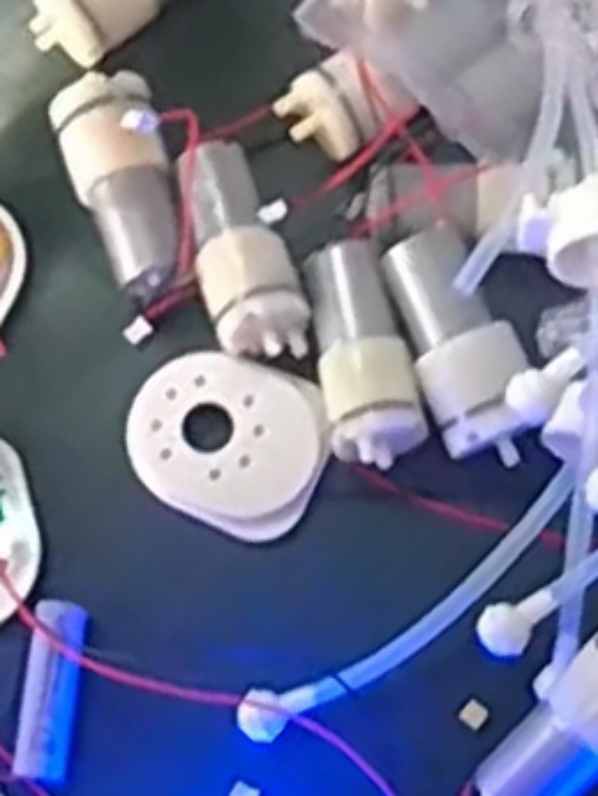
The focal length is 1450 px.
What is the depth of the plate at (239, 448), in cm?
41.9
